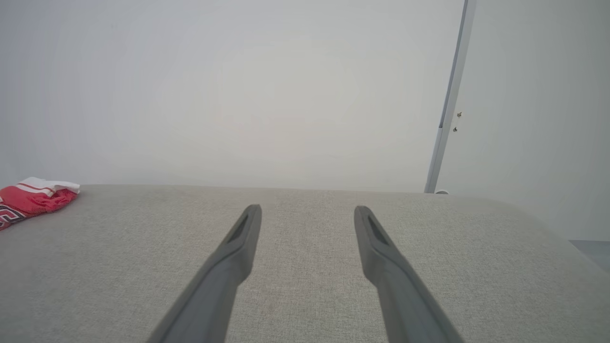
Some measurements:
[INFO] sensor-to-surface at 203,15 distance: 19.7 inches.
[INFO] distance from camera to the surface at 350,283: 9.8 inches.
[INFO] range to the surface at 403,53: 19.8 inches.
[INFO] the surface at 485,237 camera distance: 12.6 inches.
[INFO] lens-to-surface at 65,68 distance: 22.1 inches.
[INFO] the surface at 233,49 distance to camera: 20.6 inches.
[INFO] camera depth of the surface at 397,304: 2.6 inches.
